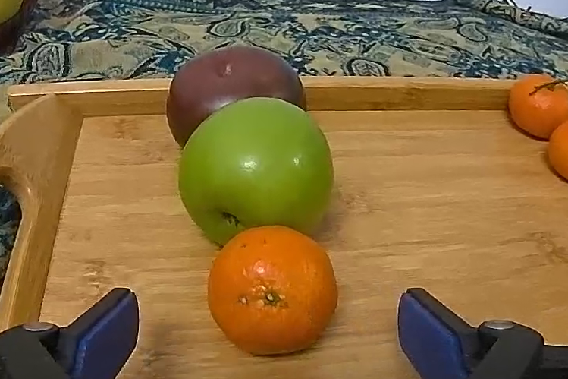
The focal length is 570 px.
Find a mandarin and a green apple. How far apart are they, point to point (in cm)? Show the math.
Mandarin: at (272, 288), depth ≈ 16.4 cm
Green apple: at (255, 167), depth ≈ 19.1 cm
Gap in the image plane ≈ 3.6 cm
Depth gap = 19.1 - 16.4 = 2.7 cm
Total distance = √(gap in the image plane² + depth gap²) = √(3.6² + 2.7²) = 4.5 cm
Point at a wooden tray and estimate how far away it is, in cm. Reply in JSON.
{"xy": [63, 167], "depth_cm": 25.4}
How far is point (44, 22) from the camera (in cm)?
44.1
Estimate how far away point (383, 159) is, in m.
0.278
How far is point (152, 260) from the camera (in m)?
0.216
